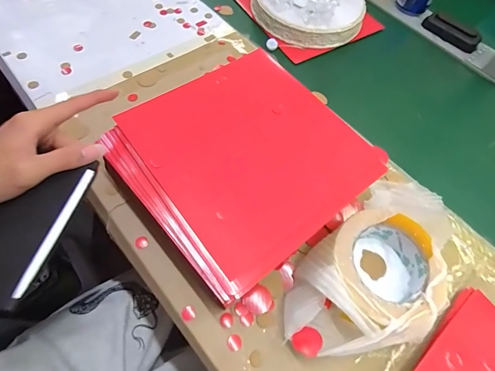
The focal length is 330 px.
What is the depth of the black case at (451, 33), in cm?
64.1
